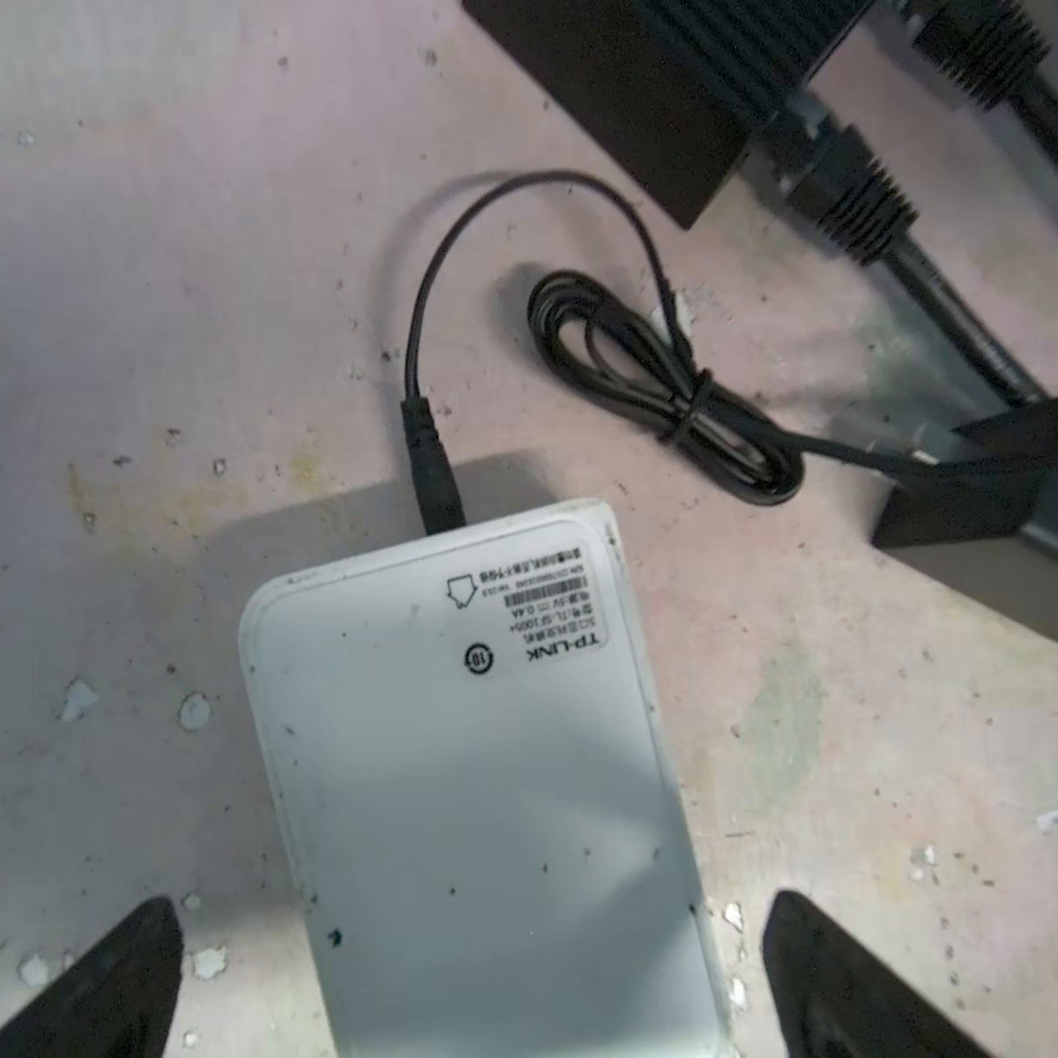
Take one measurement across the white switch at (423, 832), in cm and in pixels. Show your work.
Physical span ≈ 6.9 cm
Endpoints: (289, 864), (670, 774)
Span in the image = √((670 - 289)² + (864 - 774)²) = 391 px
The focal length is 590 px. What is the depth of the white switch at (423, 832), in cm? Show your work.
Depth = focal length × physical span / span in the image = 590 × 6.9 / 391 = 10.4 cm
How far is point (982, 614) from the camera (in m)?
0.14
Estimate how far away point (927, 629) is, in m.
0.14
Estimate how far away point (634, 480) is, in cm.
13.0
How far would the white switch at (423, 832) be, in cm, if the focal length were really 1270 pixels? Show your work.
Depth = focal length × physical span / span in the image = 1270 × 6.9 / 391 = 22.4 cm
